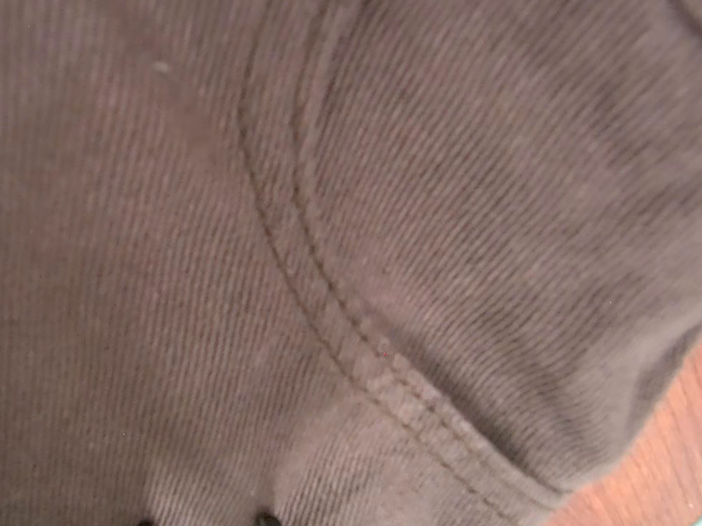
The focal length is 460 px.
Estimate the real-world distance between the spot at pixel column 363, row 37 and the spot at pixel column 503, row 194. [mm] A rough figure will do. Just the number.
34
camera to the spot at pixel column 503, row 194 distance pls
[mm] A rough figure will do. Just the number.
85
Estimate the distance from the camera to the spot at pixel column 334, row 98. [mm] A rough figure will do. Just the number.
70
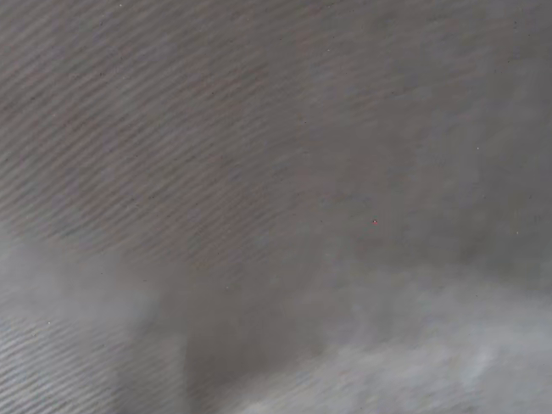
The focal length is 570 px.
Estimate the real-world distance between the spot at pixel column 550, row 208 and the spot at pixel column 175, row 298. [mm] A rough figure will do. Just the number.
60
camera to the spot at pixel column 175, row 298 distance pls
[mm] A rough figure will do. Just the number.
97
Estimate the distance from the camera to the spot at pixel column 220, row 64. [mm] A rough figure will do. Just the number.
79
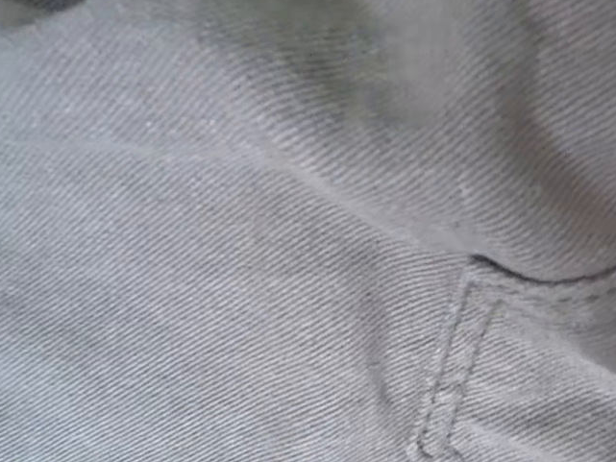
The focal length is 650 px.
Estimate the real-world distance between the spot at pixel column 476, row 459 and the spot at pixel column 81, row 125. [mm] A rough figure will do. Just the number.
117
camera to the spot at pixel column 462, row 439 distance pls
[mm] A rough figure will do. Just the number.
135
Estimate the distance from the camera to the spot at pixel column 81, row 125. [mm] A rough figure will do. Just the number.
178
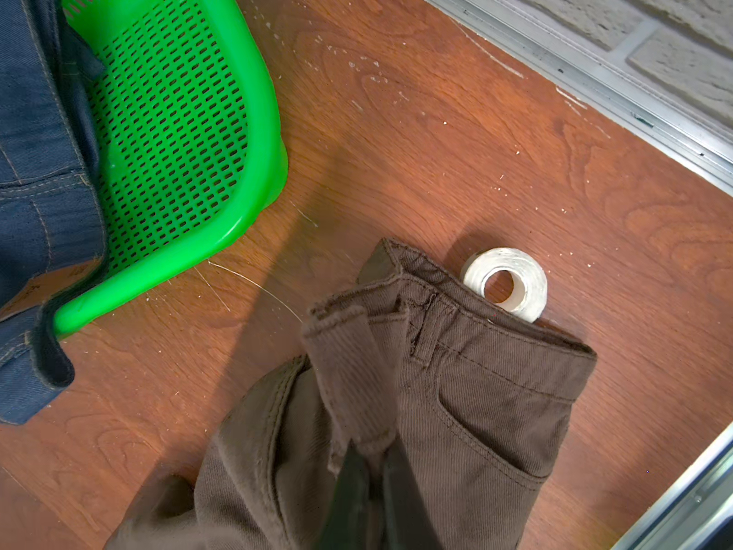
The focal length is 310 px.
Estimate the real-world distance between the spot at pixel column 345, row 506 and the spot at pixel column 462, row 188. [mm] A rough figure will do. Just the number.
206
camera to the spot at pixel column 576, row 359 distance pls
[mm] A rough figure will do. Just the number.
200
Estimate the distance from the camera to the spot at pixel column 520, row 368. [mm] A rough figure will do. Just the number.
207
